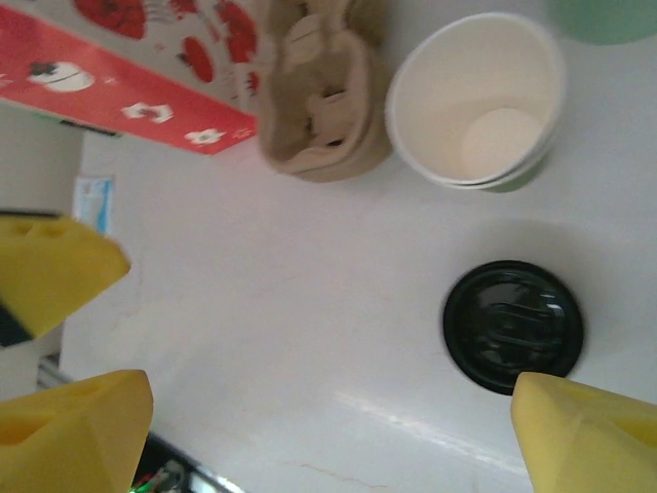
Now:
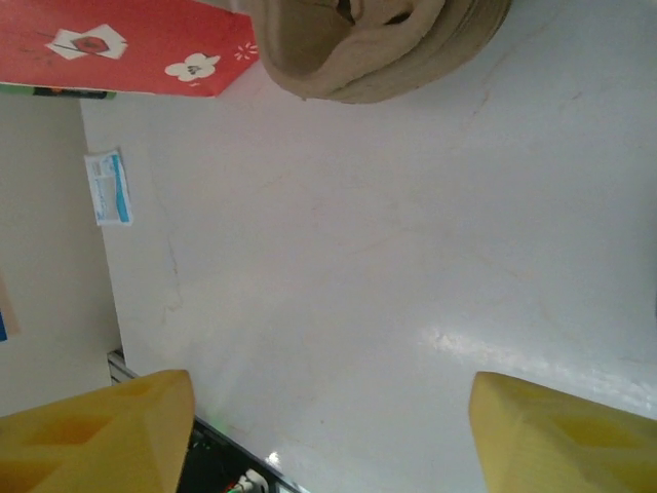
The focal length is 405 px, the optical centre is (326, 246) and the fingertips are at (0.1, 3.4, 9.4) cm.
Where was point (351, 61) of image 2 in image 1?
[309, 159]
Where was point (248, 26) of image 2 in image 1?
[249, 121]
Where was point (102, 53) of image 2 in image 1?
[152, 118]
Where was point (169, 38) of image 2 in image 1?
[198, 118]
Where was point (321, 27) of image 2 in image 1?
[296, 135]
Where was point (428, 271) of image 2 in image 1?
[337, 294]
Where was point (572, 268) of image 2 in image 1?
[418, 297]
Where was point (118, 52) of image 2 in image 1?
[164, 120]
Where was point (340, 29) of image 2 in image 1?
[305, 139]
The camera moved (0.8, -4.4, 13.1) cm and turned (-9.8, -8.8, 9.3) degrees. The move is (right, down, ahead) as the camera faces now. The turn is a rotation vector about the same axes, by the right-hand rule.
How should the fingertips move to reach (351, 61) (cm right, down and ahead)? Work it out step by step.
Match in image 1: (309, 159)
Lens distortion: small, but the parallax is too slight for a reliable depth
Depth by eye ≈ 15.8 cm
Right of the camera = (x − centre x) × depth ÷ focal length = (351 − 326) × 15.8 ÷ 405 = 1.0 cm
Down from the camera = (y − centre y) × depth ÷ focal length = (61 − 246) × 15.8 ÷ 405 = -7.2 cm
From the fingertips = (right, down, depth) − fingertips = (1.0, -7.2, 15.8) − (0.1, 3.4, 9.4) = (0.9, -10.6, 6.4) cm
Between the fingers? no
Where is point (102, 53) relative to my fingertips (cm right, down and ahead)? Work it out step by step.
Match in image 1: (152, 118)
Lens distortion: small
Corrected for the turn = (152, 118) rotated by (9.8, 8.8, -9.3) degrees = (189, 73)
Parallax in x = 189 − 102 = 87 px
Pixels from centre = 189 − 326 = -137 px
Depth = (focal length × move right − pixels from centre × move ahead) ÷ parallax = (405 × 0.8 − (-137) × 13.1) ÷ 87 = (324 − (-1794.7)) ÷ 87 = 2118.7 ÷ 87 = 24.4 cm
Right of the camera ≈ -13.8 cm
Down from the camera ≈ -11.7 cm
From the fingertips = (right, down, depth) − fingertips = (-13.8, -11.7, 24.4) − (0.1, 3.4, 9.4) = (-13.9, -15.1, 15.0) cm
Between the fingers? no
